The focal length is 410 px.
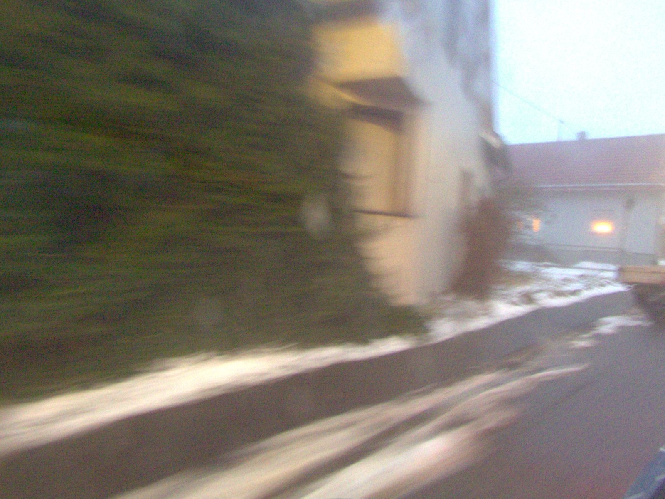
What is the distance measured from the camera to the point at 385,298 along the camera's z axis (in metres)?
5.84

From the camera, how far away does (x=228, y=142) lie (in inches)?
177

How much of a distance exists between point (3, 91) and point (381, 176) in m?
4.39

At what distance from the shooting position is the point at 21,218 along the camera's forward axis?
10.6ft

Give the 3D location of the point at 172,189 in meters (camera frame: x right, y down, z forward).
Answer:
(-1.63, -0.59, 4.25)

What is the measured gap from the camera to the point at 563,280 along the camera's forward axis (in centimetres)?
1247

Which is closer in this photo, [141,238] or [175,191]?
[141,238]

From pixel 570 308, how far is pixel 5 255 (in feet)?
32.4

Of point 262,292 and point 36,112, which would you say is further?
point 262,292

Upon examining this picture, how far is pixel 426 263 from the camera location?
6.65 m

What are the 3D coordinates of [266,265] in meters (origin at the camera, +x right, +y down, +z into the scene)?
(-0.76, 0.17, 4.78)

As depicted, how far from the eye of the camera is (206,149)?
426cm

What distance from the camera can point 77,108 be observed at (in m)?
3.71

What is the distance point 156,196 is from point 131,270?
803 millimetres

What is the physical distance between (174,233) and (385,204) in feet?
10.5

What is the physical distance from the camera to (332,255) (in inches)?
207

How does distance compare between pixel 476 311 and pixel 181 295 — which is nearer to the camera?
pixel 181 295

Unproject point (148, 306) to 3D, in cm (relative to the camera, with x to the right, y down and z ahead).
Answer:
(-183, 55, 415)

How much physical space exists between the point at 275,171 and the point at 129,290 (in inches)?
76.5

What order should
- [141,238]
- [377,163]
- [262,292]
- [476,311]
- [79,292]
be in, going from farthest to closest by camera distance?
[476,311] → [377,163] → [262,292] → [141,238] → [79,292]

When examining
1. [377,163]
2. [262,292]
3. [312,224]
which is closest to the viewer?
[262,292]

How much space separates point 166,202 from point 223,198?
57 cm

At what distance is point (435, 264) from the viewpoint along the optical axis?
7.08 metres
